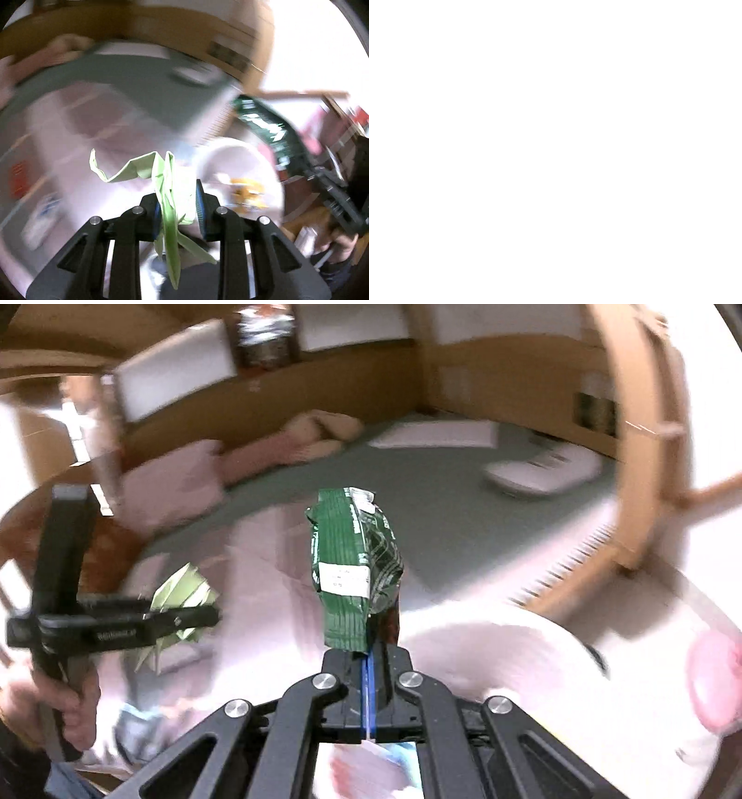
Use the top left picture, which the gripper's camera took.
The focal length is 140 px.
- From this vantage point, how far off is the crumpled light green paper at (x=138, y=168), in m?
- 0.138 meters
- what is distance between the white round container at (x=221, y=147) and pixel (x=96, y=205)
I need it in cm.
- 31.2 centimeters
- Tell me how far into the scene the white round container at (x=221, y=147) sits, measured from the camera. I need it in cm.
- 33.4 centimeters
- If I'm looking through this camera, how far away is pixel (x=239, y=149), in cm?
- 36.4 centimeters
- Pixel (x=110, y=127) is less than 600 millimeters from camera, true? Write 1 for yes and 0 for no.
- 1
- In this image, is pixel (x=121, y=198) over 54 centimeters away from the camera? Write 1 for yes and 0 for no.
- 0
